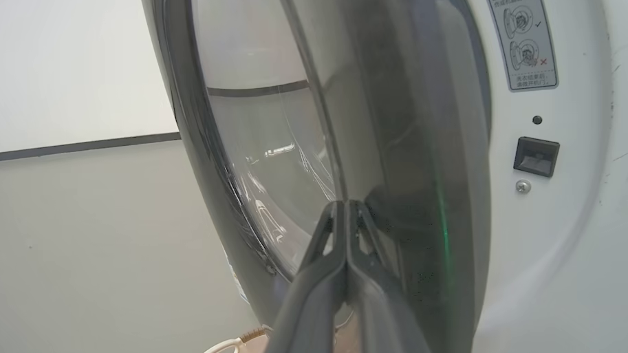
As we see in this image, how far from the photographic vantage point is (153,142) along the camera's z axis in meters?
1.557

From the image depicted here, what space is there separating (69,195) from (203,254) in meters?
0.668

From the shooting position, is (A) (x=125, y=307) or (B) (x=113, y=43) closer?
(A) (x=125, y=307)

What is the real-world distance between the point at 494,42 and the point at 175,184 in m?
1.158

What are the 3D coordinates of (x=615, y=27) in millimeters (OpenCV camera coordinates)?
(123, -61, 123)

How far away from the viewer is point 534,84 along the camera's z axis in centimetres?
16.6

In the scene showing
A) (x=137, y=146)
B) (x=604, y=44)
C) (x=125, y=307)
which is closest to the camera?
(x=604, y=44)

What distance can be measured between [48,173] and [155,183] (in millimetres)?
517

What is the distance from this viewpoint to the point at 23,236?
3.182 feet

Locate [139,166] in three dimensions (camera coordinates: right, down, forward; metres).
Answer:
(-0.670, -0.042, 1.332)

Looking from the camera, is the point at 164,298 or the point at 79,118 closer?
the point at 164,298

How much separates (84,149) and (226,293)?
1249 mm

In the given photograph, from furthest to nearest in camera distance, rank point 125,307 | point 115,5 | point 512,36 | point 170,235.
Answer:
point 115,5, point 170,235, point 125,307, point 512,36

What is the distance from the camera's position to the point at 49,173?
1345 mm

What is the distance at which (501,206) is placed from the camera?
0.680 feet

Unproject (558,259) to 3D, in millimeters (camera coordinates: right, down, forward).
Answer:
(137, 47, 183)

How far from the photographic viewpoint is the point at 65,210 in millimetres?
1082

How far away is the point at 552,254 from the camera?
0.188 meters

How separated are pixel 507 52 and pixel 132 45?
154.0 centimetres

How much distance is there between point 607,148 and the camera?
0.143 metres

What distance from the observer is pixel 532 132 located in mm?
176

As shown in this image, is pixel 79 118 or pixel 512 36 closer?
pixel 512 36

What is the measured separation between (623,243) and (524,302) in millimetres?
75
